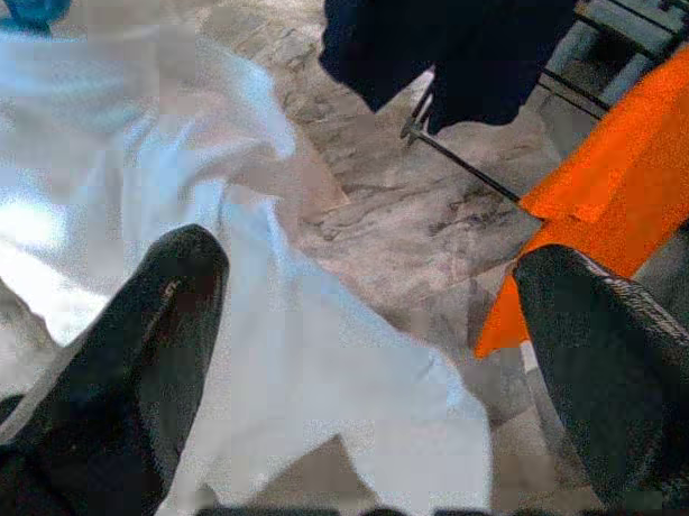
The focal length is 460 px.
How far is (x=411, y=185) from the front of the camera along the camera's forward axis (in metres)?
1.15

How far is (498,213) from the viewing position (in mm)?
1157

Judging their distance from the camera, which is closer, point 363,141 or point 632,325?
point 632,325

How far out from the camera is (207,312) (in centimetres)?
8.3

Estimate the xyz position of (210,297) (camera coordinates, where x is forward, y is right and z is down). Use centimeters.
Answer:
(8.4, -2.5, 0.7)

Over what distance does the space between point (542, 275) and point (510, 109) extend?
79.4 centimetres

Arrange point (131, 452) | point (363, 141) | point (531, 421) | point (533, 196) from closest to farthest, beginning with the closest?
point (131, 452) < point (533, 196) < point (531, 421) < point (363, 141)

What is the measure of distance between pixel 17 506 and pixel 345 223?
0.98m

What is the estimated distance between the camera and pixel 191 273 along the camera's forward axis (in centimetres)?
7.8

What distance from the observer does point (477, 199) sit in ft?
3.84

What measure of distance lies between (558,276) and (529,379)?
3.035 ft

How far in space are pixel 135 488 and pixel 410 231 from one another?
1.02m

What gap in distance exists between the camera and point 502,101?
0.78 m

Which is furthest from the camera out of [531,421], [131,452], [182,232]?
[531,421]

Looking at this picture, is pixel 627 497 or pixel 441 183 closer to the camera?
pixel 627 497

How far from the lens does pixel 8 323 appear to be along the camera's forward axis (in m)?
0.77

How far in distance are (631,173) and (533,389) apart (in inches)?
20.48

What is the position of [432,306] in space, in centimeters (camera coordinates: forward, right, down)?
(96.1, 18.4, 10.3)

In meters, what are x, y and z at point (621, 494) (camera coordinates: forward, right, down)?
(0.068, 0.041, 0.035)

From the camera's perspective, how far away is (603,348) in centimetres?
7.4

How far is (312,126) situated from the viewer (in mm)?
1194

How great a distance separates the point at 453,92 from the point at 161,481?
80.2 cm

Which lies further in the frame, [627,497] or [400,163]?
[400,163]
